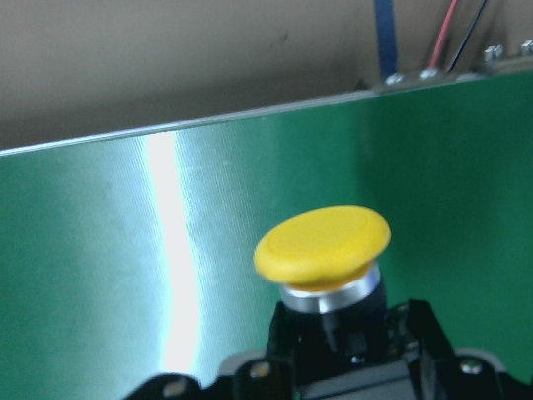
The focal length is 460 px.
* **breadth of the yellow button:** 45 mm
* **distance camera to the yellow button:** 143 mm
